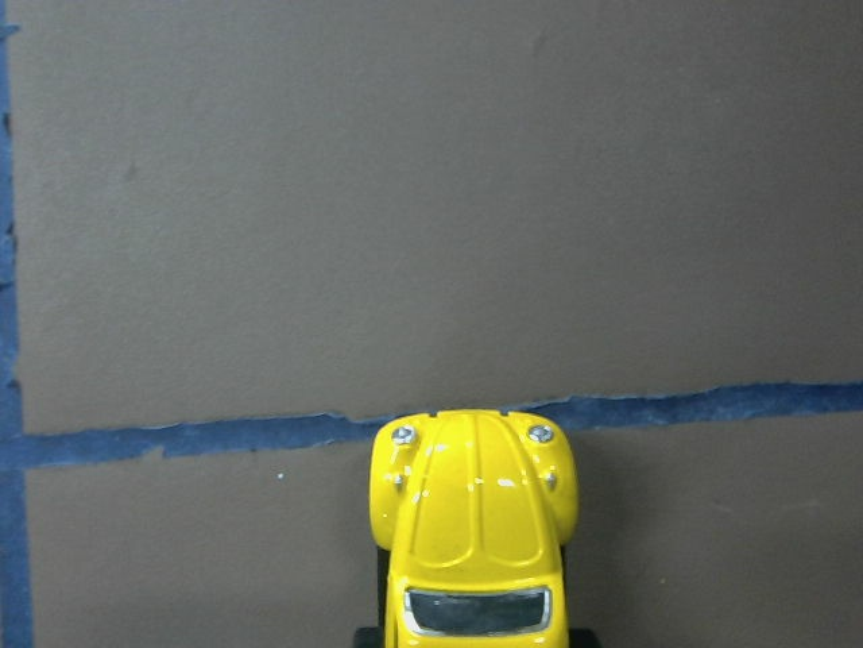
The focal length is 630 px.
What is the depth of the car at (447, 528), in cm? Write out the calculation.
Actual span ≈ 4.4 cm
Edge pixels: (371, 528), (573, 528)
Span in the image = 573 - 371 = 202 px
Depth = focal length × actual span / span in the image = 630 × 4.4 / 202 = 13.7 cm
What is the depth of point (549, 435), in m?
0.139
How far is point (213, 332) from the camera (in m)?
0.182
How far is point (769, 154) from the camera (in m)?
0.176
